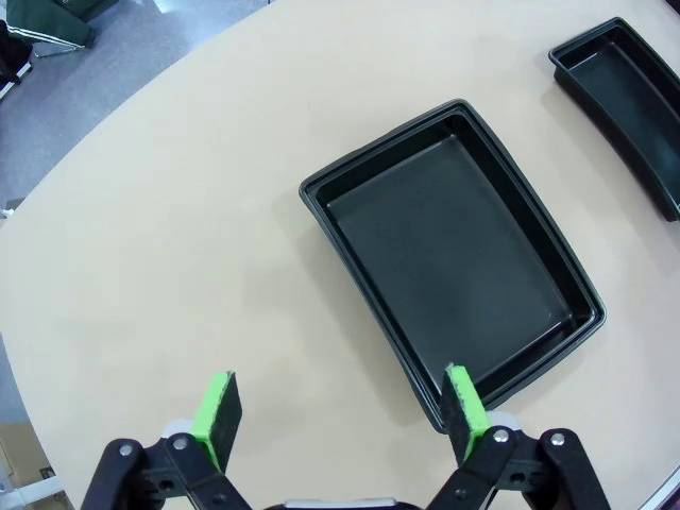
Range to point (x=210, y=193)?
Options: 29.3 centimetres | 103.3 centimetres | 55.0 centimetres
29.3 centimetres
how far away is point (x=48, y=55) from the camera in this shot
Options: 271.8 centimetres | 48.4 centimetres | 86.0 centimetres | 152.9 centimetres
152.9 centimetres
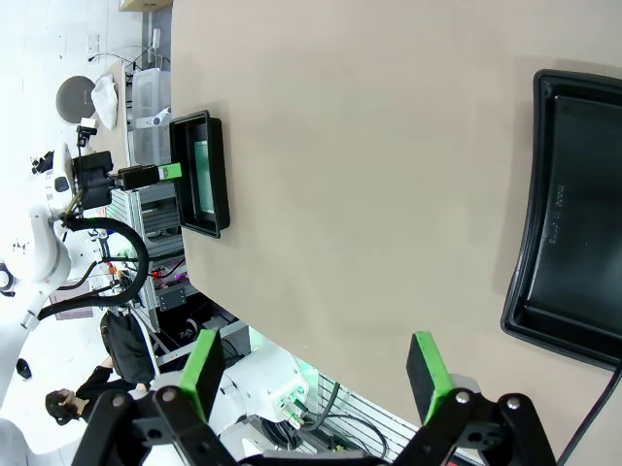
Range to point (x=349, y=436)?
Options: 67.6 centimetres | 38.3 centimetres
67.6 centimetres
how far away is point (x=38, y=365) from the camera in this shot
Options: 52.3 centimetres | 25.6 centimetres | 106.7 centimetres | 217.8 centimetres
217.8 centimetres
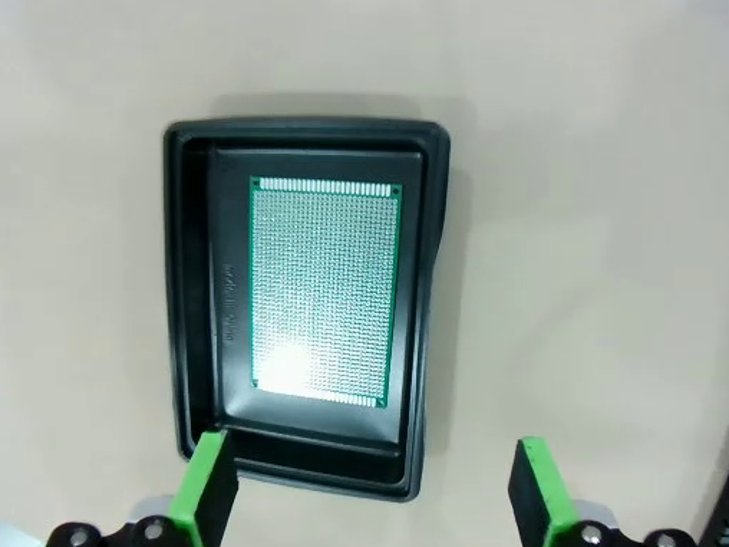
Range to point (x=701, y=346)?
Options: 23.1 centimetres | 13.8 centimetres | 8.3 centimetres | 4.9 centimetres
23.1 centimetres
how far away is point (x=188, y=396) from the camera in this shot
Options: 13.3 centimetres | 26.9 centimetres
26.9 centimetres
